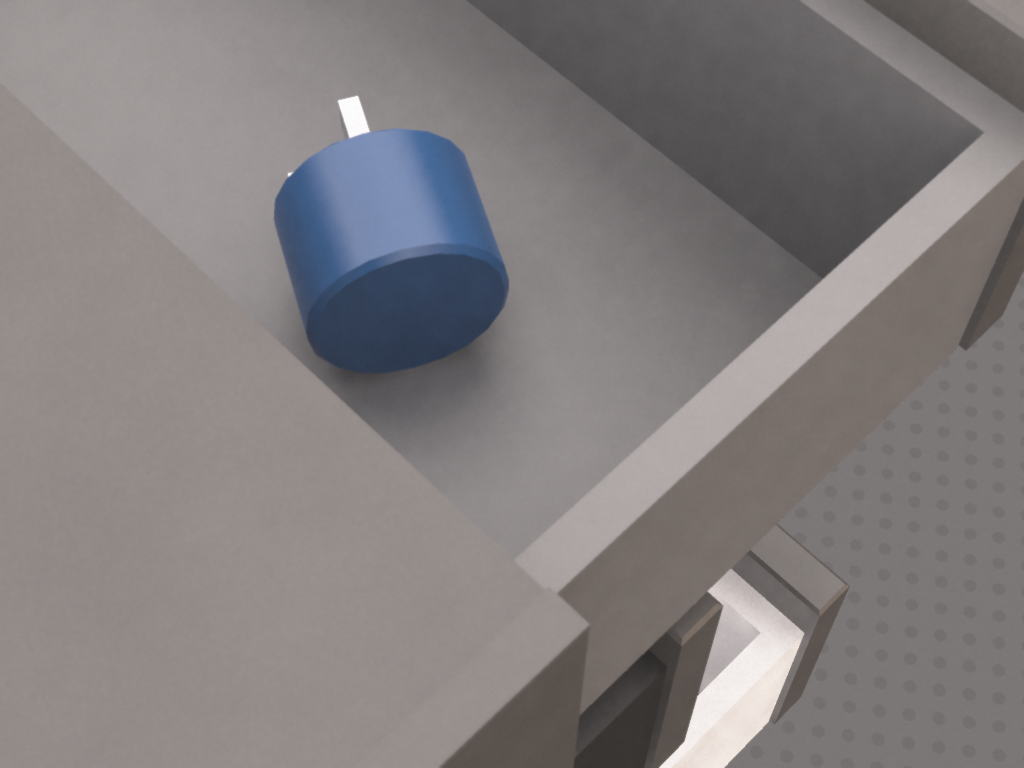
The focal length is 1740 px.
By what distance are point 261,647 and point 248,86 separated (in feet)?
0.632

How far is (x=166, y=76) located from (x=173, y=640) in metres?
0.195

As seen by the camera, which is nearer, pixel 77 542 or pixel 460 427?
pixel 77 542

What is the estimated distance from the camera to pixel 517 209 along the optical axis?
1.201 ft

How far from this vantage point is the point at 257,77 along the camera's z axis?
1.258 ft

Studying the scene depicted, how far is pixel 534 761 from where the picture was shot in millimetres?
249

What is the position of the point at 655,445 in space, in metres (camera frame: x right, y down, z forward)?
(0.022, 0.009, 0.262)

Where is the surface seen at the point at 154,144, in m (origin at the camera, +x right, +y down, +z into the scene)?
(-0.077, -0.052, 0.374)

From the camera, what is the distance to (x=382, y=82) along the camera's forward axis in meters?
0.383

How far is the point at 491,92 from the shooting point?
1.252ft

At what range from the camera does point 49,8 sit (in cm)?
39.3

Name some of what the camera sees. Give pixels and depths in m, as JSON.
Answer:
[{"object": "plug", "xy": [388, 248], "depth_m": 0.312}]

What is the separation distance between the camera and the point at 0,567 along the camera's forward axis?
224 mm

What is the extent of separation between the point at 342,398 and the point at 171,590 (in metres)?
0.123

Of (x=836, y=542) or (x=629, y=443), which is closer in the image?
(x=629, y=443)

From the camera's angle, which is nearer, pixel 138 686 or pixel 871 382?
pixel 138 686

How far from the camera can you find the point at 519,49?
38.8 cm

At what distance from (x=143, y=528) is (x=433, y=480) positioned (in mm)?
113
